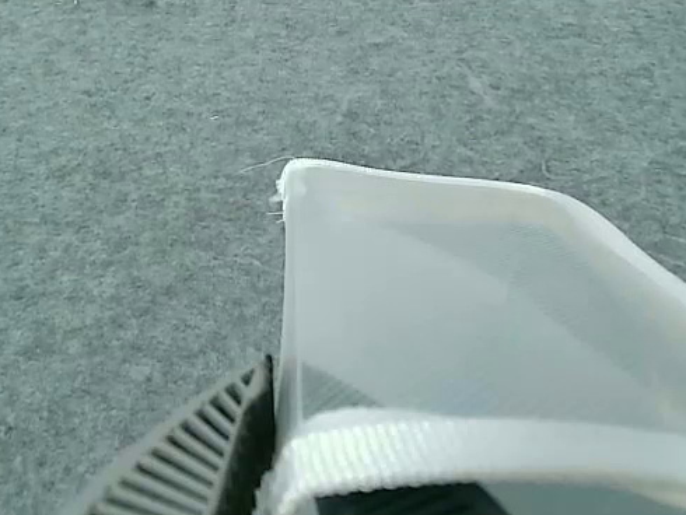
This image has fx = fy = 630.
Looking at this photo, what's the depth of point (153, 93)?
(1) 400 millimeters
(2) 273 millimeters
(1) 400 millimeters
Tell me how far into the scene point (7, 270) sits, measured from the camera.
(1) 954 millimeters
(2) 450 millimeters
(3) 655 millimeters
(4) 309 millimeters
(4) 309 millimeters
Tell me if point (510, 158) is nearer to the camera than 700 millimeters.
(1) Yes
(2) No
(1) Yes
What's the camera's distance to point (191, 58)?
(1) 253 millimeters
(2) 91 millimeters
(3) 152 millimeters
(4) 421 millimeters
(4) 421 millimeters
